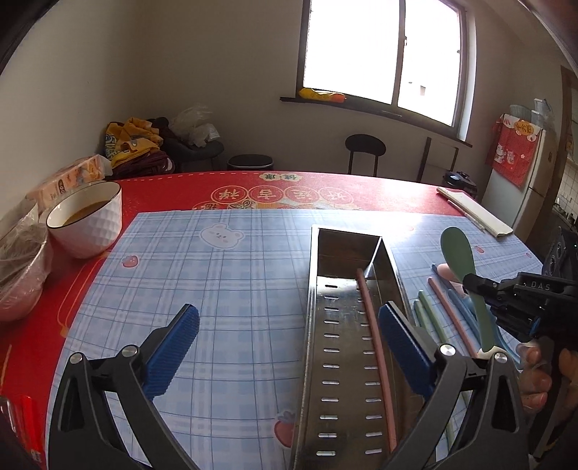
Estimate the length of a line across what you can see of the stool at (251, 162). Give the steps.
Real size ≈ 23.1 cm
Edge pixels: (227, 162), (273, 162)
Apparent size = 273 − 227 = 46 px
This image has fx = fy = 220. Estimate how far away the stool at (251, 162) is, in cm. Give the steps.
Depth = focal length × real size / apparent size = 220 × 23.1 / 46 = 110.5 cm
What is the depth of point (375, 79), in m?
1.09
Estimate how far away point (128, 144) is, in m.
0.58
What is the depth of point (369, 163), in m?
1.25
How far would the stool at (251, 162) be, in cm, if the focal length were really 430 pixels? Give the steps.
Depth = focal length × real size / apparent size = 430 × 23.1 / 46 = 215.9 cm
